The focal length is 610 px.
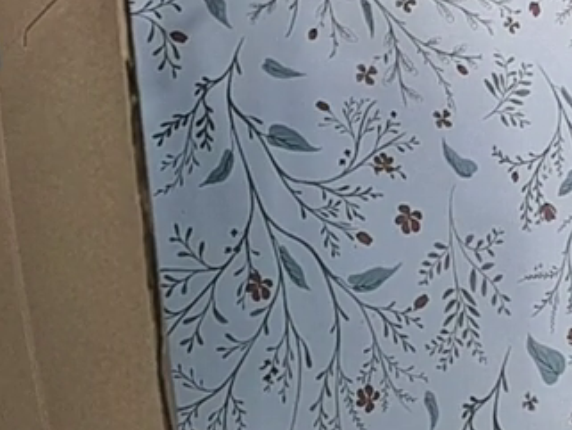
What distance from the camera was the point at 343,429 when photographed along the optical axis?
0.328 m

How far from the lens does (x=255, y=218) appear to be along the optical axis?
1.147 ft

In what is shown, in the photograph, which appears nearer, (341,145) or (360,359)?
(360,359)

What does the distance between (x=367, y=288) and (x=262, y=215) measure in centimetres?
7.3

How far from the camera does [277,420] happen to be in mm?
327

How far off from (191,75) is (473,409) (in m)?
0.261

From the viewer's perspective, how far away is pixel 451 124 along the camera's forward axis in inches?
14.53

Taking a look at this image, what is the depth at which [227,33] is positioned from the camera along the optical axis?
37.3 centimetres

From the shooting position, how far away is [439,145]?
0.366 m

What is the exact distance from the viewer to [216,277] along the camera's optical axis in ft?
1.119

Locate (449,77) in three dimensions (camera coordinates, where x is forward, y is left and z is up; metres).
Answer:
(0.376, -0.106, 0.087)

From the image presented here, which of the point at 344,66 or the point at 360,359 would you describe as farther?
the point at 344,66

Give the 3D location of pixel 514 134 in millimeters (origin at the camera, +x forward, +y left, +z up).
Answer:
(371, -147, 51)

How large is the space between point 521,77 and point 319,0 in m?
0.142

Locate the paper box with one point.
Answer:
(25,229)

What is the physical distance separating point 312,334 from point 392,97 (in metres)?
0.152

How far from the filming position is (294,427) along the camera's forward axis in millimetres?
326
